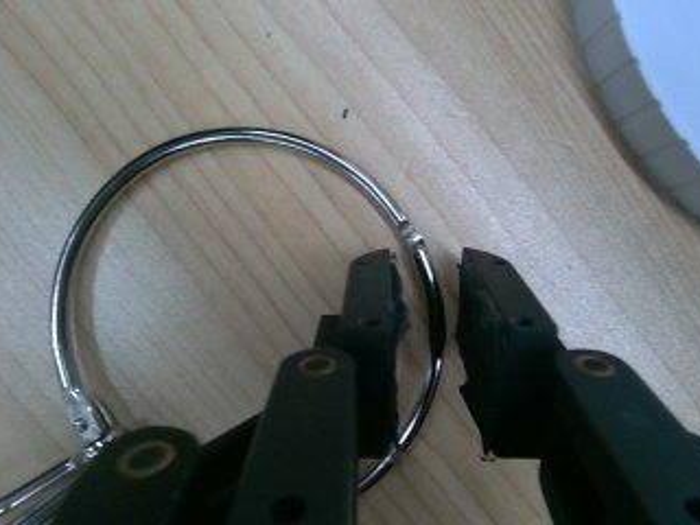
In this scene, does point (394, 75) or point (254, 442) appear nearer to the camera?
point (254, 442)

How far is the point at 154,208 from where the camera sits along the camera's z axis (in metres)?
0.113

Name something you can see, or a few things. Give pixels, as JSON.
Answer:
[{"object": "large metal key ring", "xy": [197, 136]}]

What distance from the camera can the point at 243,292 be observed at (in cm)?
11.3

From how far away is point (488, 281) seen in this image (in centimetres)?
8.1

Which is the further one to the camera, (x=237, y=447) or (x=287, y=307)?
(x=287, y=307)

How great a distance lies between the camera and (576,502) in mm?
61

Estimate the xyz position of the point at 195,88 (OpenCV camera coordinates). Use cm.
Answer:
(-3.6, -4.0, 11.3)

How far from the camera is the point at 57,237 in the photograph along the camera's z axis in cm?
11.4

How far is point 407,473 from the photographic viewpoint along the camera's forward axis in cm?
11.2

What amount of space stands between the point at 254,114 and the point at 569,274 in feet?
0.274

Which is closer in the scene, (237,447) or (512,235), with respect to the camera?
(237,447)

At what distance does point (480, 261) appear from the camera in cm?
8.8

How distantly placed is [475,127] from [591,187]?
0.103 feet

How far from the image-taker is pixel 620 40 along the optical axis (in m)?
0.098

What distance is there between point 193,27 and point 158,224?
47 mm

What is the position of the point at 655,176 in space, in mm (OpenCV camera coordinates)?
(74, -21, 109)

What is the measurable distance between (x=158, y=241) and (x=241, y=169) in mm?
25
